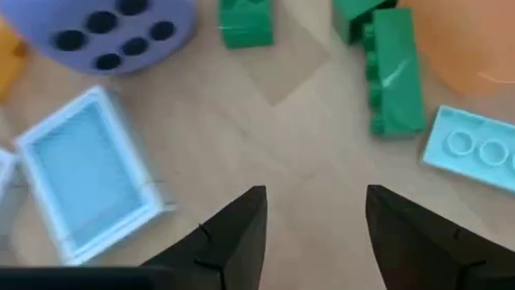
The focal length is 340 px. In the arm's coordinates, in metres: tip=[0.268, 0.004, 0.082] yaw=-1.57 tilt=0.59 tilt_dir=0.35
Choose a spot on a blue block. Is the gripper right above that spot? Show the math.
Blue block: at (500, 153)
Where the gripper would land: (334, 201)
Error right in the picture ≈ 0.085 m
Error up in the picture ≈ 0.023 m
Picture right, in the arm's axes = (cos(yaw), sin(yaw)) = (cos(-1.57), sin(-1.57)) = (0.001, -1.000)
Picture up, in the arm's axes = (-sin(yaw), cos(yaw)) = (1.000, 0.001)
Move = error right · picture right + error up · picture up = 0.085 · (0.001, -1.000) + 0.023 · (1.000, 0.001) = (0.023, -0.085) m
New position = tip + move = (0.268, 0.004) + (0.023, -0.085) = (0.291, -0.081) m
Length of the move = √(0.023² + (-0.085)²) = 0.088 m
Lined up (within 0.02 m)? 0.088 ≥ 0.02, so no
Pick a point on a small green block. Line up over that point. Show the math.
Small green block: at (391, 69)
Where the gripper would land: (334, 201)
Error right in the picture ≈ 0.032 m
Error up in the picture ≈ 0.062 m
Picture right, in the arm's axes = (cos(yaw), sin(yaw)) = (cos(-1.57), sin(-1.57)) = (0.001, -1.000)
Picture up, in the arm's axes = (-sin(yaw), cos(yaw)) = (1.000, 0.001)
Move = error right · picture right + error up · picture up = 0.032 · (0.001, -1.000) + 0.062 · (1.000, 0.001) = (0.062, -0.032) m
New position = tip + move = (0.268, 0.004) + (0.062, -0.032) = (0.330, -0.028) m
Length of the move = √(0.062² + (-0.032)²) = 0.070 m
Lined up before the move (within 0.02 m)? 0.070 ≥ 0.02, so no
